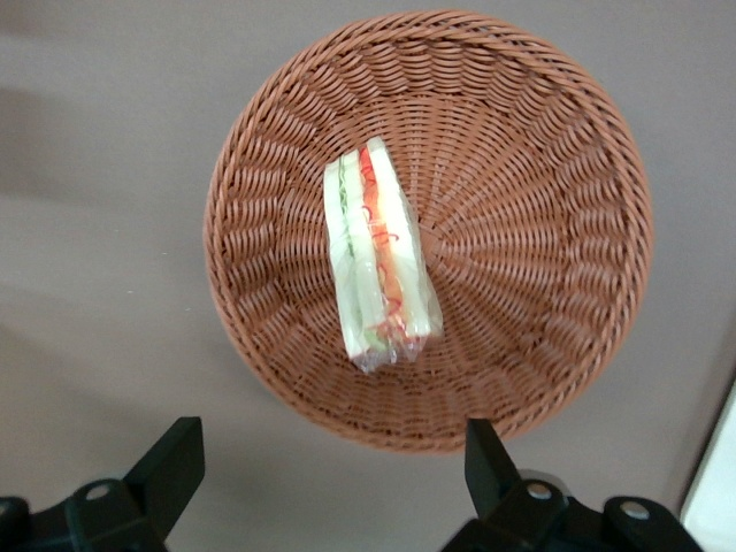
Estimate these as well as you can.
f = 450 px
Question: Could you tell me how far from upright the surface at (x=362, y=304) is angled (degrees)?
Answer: 51

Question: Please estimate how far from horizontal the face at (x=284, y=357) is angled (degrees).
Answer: 60

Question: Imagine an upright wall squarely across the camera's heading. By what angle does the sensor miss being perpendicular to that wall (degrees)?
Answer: 12

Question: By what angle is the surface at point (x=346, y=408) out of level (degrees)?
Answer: 55

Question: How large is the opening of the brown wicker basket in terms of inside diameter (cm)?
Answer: 27.2

